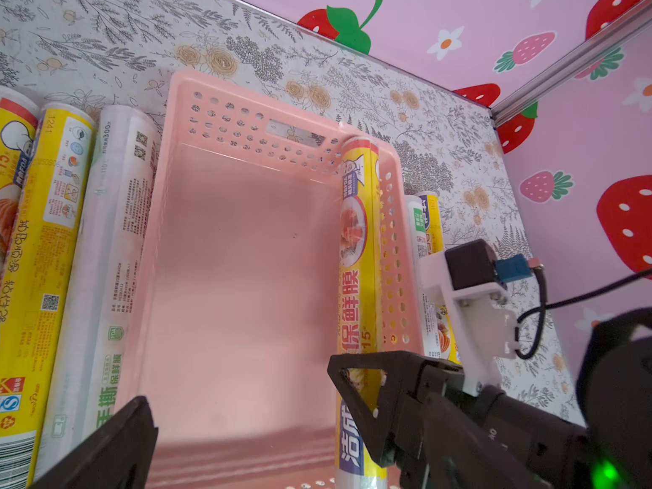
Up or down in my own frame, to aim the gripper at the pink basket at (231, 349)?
down
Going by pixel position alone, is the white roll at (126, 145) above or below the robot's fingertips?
above
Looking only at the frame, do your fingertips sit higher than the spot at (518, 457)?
yes
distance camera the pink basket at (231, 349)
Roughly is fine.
~27 cm
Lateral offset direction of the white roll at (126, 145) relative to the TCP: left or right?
left
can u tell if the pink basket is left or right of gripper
left
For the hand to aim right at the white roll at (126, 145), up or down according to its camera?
up
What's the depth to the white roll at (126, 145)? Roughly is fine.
~24 cm
